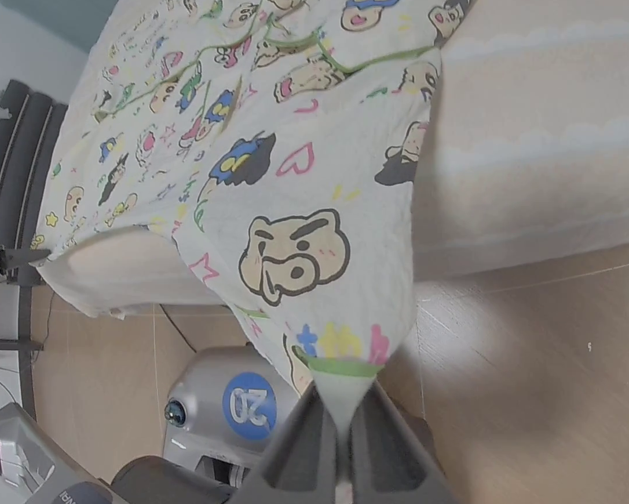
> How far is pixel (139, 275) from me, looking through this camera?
0.329 m
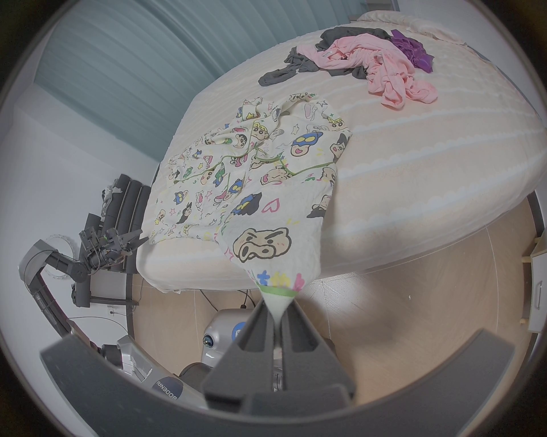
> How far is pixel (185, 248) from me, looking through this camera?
0.302 m
